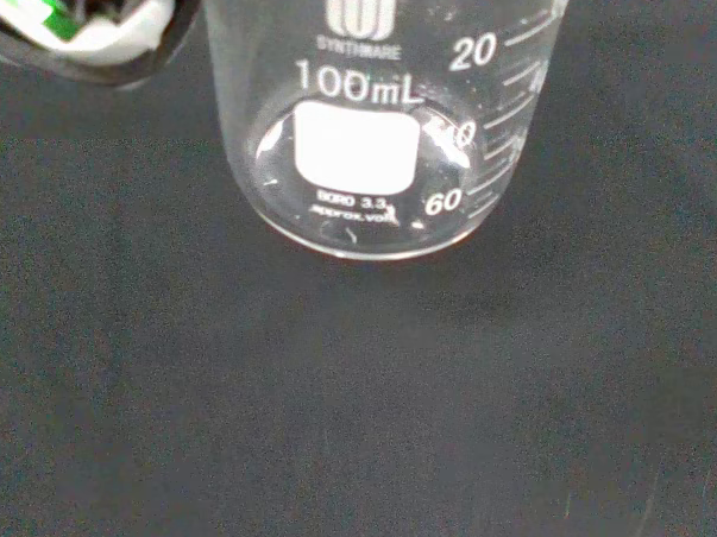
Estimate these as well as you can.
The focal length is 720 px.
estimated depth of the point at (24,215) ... 0.27 m
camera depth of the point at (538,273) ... 0.25 m
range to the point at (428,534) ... 0.19 m
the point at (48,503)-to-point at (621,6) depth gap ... 0.22 m
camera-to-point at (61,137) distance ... 0.30 m
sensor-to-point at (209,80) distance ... 0.34 m
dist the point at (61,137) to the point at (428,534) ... 0.22 m
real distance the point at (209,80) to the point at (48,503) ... 0.21 m
